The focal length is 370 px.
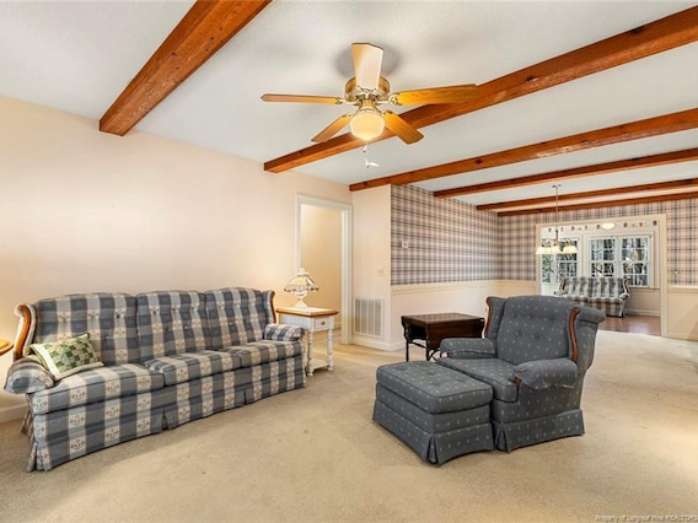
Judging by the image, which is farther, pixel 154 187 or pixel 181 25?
pixel 154 187

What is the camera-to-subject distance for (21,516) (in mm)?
1705

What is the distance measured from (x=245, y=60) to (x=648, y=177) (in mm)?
5736

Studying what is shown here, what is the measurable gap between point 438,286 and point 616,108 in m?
3.76

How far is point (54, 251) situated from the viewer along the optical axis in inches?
117

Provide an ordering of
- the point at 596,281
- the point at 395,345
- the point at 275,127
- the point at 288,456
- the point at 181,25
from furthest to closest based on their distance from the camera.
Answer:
the point at 596,281, the point at 395,345, the point at 275,127, the point at 288,456, the point at 181,25

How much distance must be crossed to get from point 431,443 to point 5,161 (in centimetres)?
372

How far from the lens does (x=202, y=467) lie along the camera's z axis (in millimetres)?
2181

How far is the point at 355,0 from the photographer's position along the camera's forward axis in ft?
5.72

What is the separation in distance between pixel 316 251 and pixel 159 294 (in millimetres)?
3894

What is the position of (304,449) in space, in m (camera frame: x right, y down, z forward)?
(-0.30, 1.25, 2.41)

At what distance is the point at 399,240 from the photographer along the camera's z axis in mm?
5517

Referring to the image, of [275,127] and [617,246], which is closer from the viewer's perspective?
[275,127]

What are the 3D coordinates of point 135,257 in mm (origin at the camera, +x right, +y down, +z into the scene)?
(-2062, -41, 3442)

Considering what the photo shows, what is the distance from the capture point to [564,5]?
71.6 inches

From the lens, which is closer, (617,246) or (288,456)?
(288,456)

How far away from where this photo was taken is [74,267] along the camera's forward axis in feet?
10.1

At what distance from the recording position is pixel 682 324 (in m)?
6.30

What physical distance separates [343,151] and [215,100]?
1.38 meters

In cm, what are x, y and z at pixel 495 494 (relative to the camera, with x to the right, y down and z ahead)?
(78, 125, 199)

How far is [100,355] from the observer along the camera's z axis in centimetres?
280

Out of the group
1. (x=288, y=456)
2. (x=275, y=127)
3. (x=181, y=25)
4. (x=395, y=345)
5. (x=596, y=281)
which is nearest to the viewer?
(x=181, y=25)

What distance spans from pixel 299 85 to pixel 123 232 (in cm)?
218
